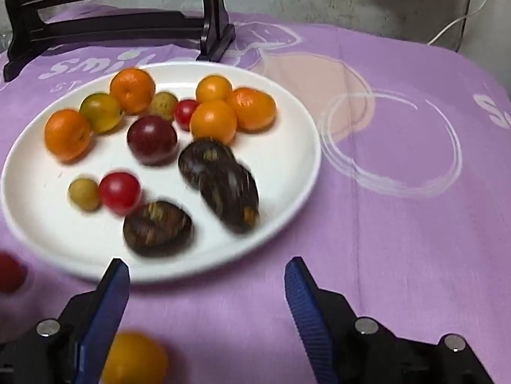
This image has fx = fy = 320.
in the frame, does the purple cloth seen at (437, 217) sit left or right of the red tomato seen at (119, 189)? right
From the camera's view, compared with the orange fruit seen at (134, 87), is the purple cloth seen at (437, 217) right or left? right
where is the white plate seen at (82, 243) relative to the red tomato seen at (119, 189) in camera left/right, up/down, forward/back terms? (in cm) left by 2.7, down by 3.7, back by 0.3
